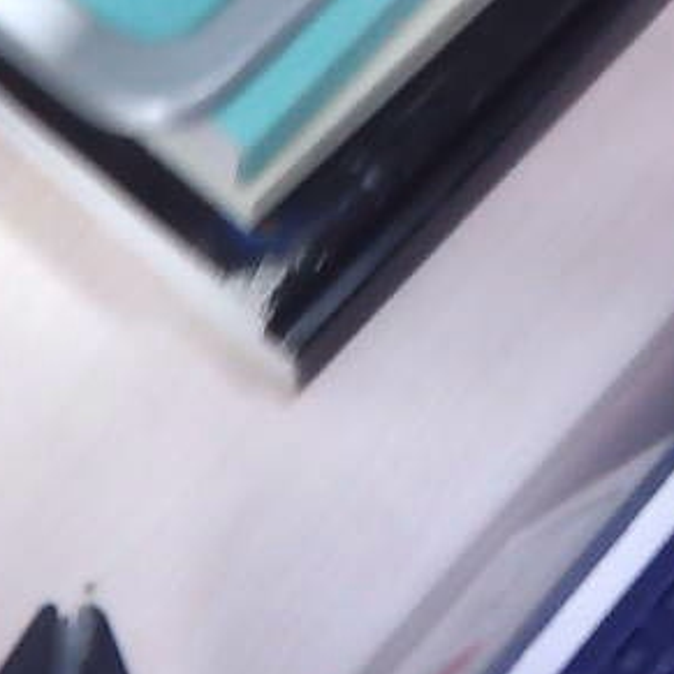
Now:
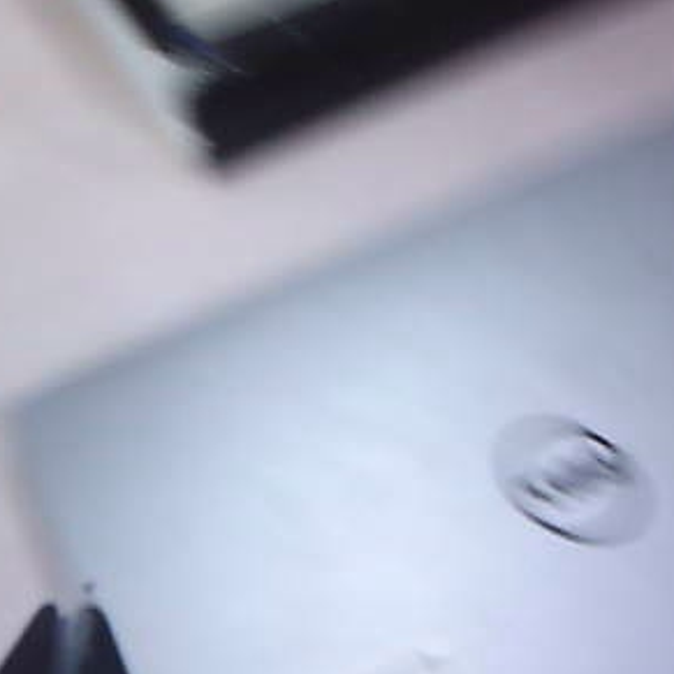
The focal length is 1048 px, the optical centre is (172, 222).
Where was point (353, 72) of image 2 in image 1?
[435, 201]
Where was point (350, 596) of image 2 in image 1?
out of view
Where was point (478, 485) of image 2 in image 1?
out of view
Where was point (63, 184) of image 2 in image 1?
[98, 449]
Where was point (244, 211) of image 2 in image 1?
[353, 427]
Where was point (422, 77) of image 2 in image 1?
[496, 160]
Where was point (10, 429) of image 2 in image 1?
out of view
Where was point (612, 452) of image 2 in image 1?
out of view
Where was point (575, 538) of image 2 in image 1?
out of view
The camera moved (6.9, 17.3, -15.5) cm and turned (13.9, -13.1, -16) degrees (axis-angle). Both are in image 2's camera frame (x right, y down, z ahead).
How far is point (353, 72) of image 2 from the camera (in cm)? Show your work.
Match in image 1: (435, 201)
Lens distortion: small
Without the rotation = (435, 201) rotated by (-13.9, 13.1, 16) degrees = (680, 587)
Disparity in y = 587 - 72 = 515 px
Pixels from centre = 587 - 222 = 365 px
Depth = (focal length × move down - pixels from centre × move ahead) / disparity = (1048 × 17.3 - 365 × (-15.5)) / 515 = (18130.4 - (-5657.5)) / 515 = 23787.9 / 515 = 46.2 cm
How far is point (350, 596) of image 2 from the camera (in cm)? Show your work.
Match in image 1: out of view, so can't triangulate
Depth ≈ 33.0 cm
